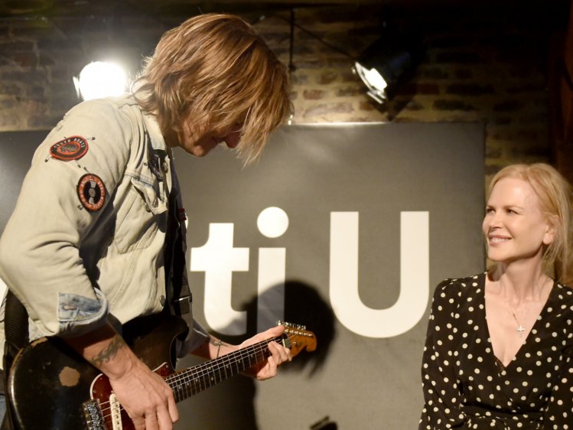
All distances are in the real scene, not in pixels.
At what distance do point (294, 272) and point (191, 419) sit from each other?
0.95 meters

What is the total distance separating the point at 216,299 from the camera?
3628 millimetres

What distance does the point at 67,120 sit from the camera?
1667 millimetres

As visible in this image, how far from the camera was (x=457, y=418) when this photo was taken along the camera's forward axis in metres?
2.28

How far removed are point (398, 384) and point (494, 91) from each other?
168 centimetres

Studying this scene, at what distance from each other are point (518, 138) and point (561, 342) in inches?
63.3

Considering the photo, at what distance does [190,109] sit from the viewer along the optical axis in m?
1.86

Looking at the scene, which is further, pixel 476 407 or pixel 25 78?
pixel 25 78

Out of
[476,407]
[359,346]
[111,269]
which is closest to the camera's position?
[111,269]

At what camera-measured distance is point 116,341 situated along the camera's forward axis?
64.8 inches

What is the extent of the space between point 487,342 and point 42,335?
4.85 ft

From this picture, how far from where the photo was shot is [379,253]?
3525 millimetres

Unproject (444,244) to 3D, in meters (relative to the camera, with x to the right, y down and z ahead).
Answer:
(0.82, 0.15, 3.46)

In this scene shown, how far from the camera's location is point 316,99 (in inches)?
151

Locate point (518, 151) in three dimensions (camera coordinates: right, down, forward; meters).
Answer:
(1.26, -0.35, 3.61)

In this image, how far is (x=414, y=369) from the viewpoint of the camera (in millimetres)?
3396

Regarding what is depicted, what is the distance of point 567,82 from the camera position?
3279 mm

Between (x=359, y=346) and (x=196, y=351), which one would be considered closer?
(x=196, y=351)

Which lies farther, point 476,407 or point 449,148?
point 449,148

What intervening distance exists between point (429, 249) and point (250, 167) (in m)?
1.08

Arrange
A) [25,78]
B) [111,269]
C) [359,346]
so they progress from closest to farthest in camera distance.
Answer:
[111,269]
[359,346]
[25,78]

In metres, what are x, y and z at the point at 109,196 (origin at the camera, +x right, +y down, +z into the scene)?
(-0.44, -0.05, 1.66)

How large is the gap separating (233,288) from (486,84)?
180 cm
